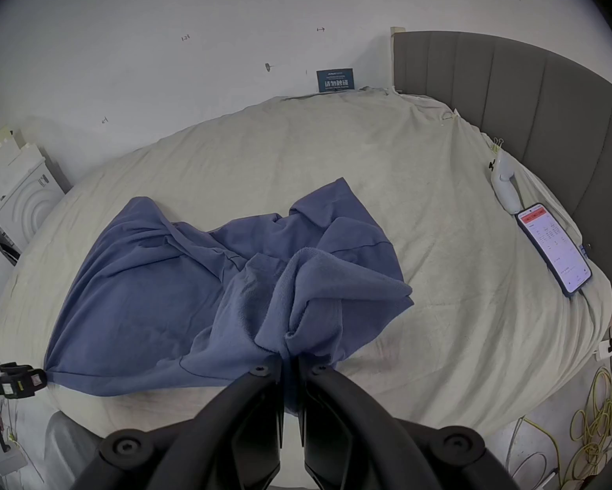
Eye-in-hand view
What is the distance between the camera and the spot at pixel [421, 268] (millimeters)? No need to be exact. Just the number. 237
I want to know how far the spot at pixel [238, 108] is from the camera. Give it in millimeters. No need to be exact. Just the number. 962
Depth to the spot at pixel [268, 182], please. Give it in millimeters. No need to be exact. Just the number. 388
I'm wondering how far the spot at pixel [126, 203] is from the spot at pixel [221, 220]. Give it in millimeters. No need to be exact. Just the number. 358
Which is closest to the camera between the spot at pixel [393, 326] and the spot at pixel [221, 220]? spot at pixel [393, 326]
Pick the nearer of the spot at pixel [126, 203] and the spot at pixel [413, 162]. spot at pixel [413, 162]
